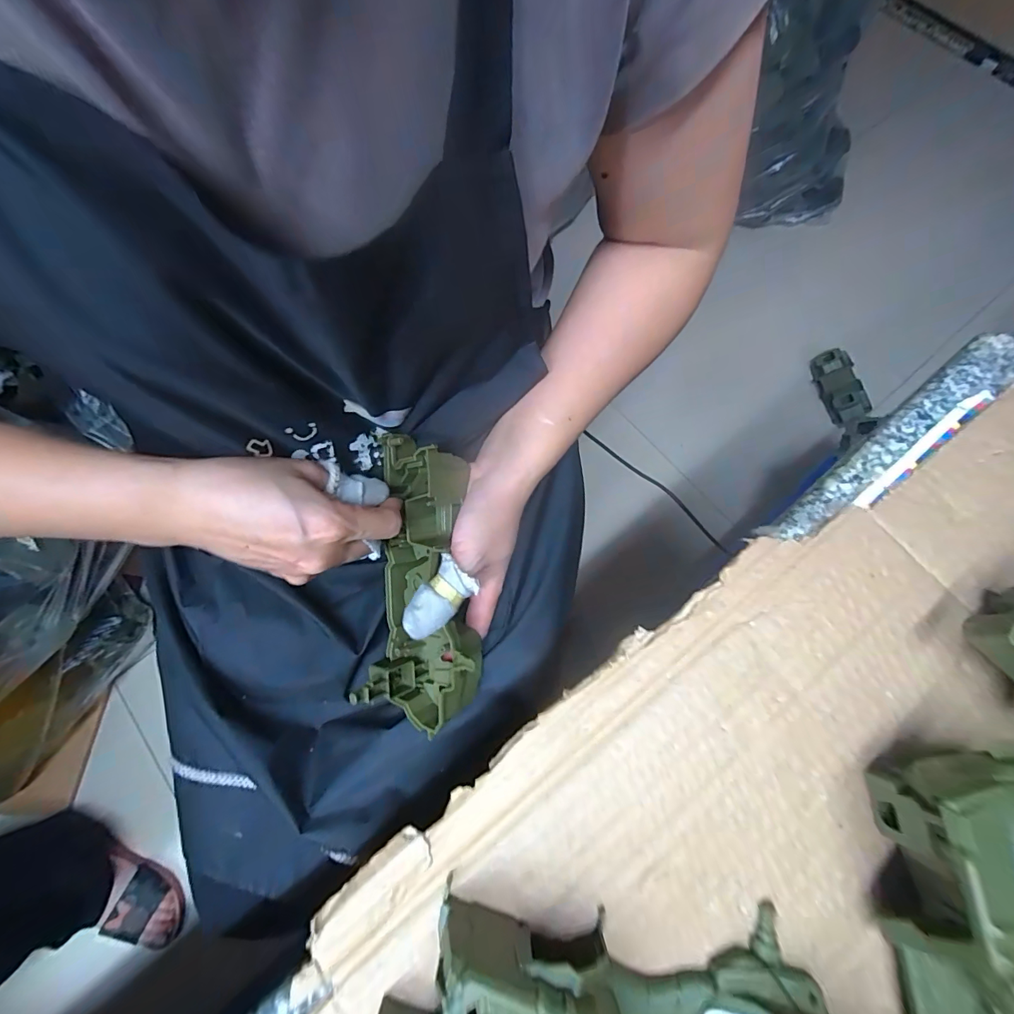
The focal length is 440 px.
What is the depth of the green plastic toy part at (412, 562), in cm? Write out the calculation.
Opposite edges: (444, 451), (412, 725)
Physical size ≈ 18.1 cm
Size in the image = √((444 − 412)² + (725 − 451)²) = 276 px
Distance from the camera = focal length × physical size / size in the image = 440 × 18.1 / 276 = 28.9 cm
